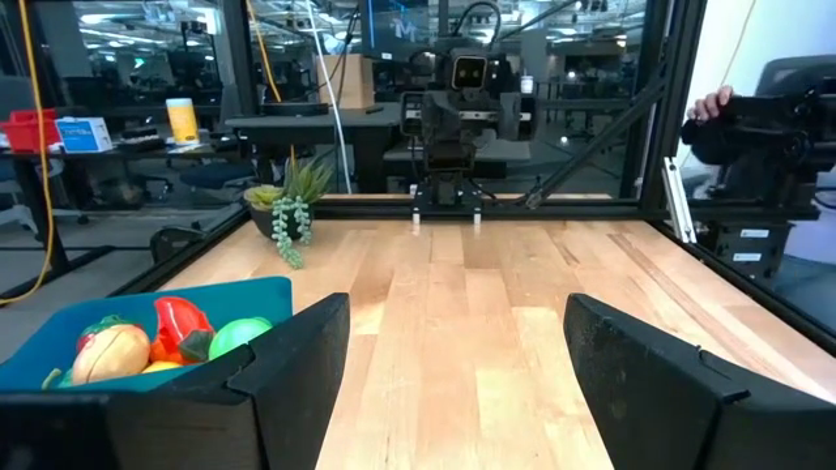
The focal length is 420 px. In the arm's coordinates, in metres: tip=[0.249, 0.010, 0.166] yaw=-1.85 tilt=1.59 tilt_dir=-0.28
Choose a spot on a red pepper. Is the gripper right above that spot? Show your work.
Red pepper: pixel (184, 327)
Spot straight below the gripper: below the image
Offset right in the image ≈ -0.198 m
Offset up in the image ≈ 0.195 m
Image right, in the arm's axes = (cos(yaw), sin(yaw)) = (cos(-1.85), sin(-1.85)) = (-0.276, -0.961)
Image up, in the arm's axes = (-sin(yaw), cos(yaw)) = (0.961, -0.276)
Move = offset right × image right + offset up × image up = -0.198 × (-0.276, -0.961) + 0.195 × (0.961, -0.276) = (0.242, 0.136) m
New position = tip + move = (0.249, 0.010) + (0.242, 0.136) = (0.491, 0.146) m
Length of the move = √(0.242² + 0.136²) = 0.278 m
Lined up (within 0.02 m)? 0.278 ≥ 0.02, so no
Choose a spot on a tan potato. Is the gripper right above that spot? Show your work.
Tan potato: pixel (111, 358)
Spot straight below the gripper: below the image
Offset right in the image ≈ -0.228 m
Offset up in the image ≈ 0.152 m
Image right, in the arm's axes = (cos(yaw), sin(yaw)) = (cos(-1.85), sin(-1.85)) = (-0.276, -0.961)
Image up, in the arm's axes = (-sin(yaw), cos(yaw)) = (0.961, -0.276)
Move = offset right × image right + offset up × image up = -0.228 × (-0.276, -0.961) + 0.152 × (0.961, -0.276) = (0.209, 0.177) m
New position = tip + move = (0.249, 0.010) + (0.209, 0.177) = (0.458, 0.187) m
Length of the move = √(0.209² + 0.177²) = 0.274 m
Lined up (within 0.02 m)? 0.274 ≥ 0.02, so no
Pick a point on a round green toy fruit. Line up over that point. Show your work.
Round green toy fruit: pixel (244, 328)
Spot straight below the gripper: below the image
Offset right in the image ≈ -0.135 m
Offset up in the image ≈ 0.161 m
Image right, in the arm's axes = (cos(yaw), sin(yaw)) = (cos(-1.85), sin(-1.85)) = (-0.276, -0.961)
Image up, in the arm's axes = (-sin(yaw), cos(yaw)) = (0.961, -0.276)
Move = offset right × image right + offset up × image up = -0.135 × (-0.276, -0.961) + 0.161 × (0.961, -0.276) = (0.192, 0.085) m
New position = tip + move = (0.249, 0.010) + (0.192, 0.085) = (0.441, 0.095) m
Length of the move = √(0.192² + 0.085²) = 0.210 m
Lined up to begin with (within 0.02 m)? 0.210 ≥ 0.02, so no
